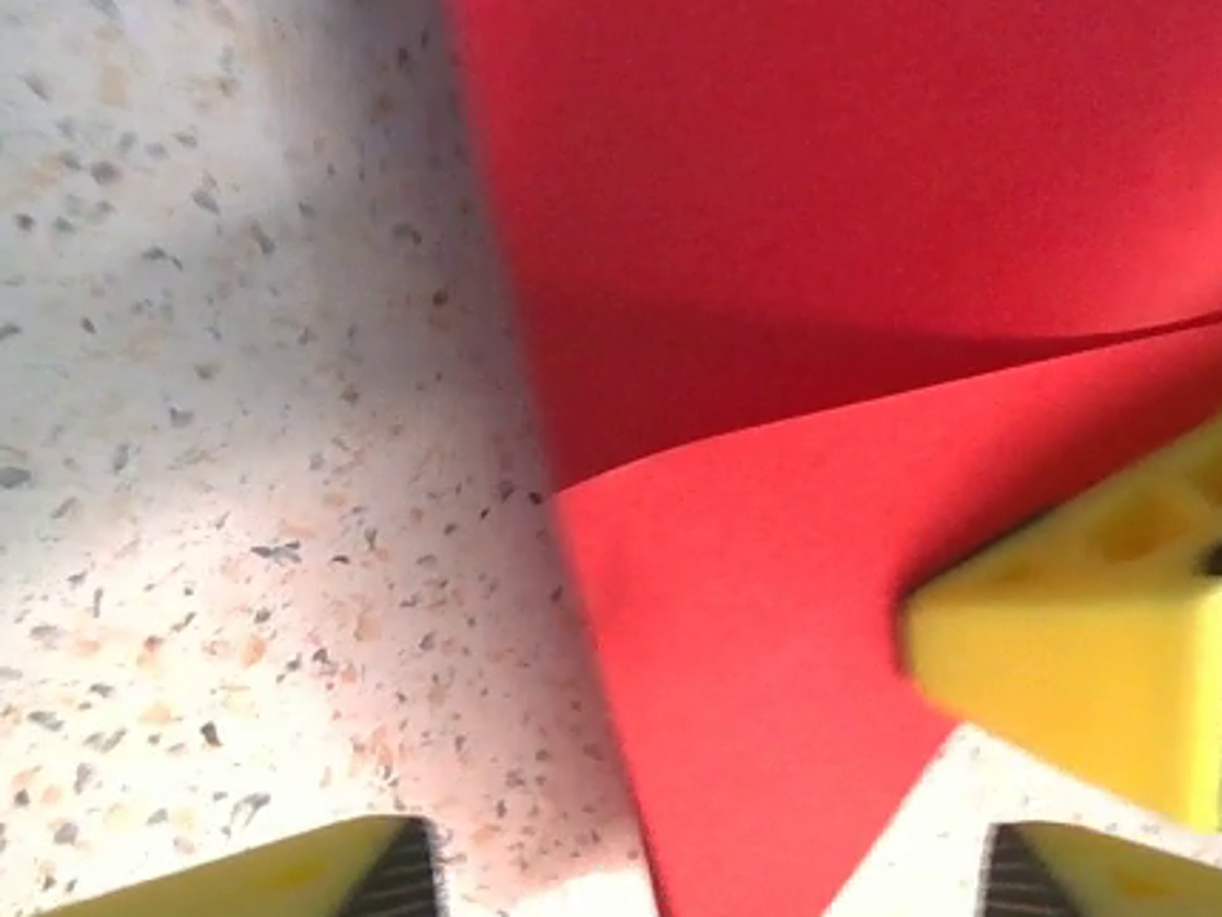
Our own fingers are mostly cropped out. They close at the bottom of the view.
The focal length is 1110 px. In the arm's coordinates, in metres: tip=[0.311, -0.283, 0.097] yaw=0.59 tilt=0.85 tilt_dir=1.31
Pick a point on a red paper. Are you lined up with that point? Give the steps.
Red paper: pixel (875, 92)
Going straight down, the gripper lands at: (326, 727)
Gap right in the image ≈ 0.030 m
Gap up in the image ≈ 0.076 m
Image right, in the arm's axes = (cos(yaw), sin(yaw)) = (cos(0.59), sin(0.59)) = (0.831, 0.556)
Image up, in the arm's axes = (-sin(yaw), cos(yaw)) = (-0.556, 0.831)
Move = gap right * image right + gap up * image up = 0.030 * (0.831, 0.556) + 0.076 * (-0.556, 0.831) = (-0.017, 0.080) m
New position = tip + move = (0.311, -0.283) + (-0.017, 0.080) = (0.294, -0.203) m
Distance to move = sqrt((-0.017)^2 + 0.080^2) = 0.082 m
Lined up (within 0.02 m)? 0.082 >= 0.02, so no
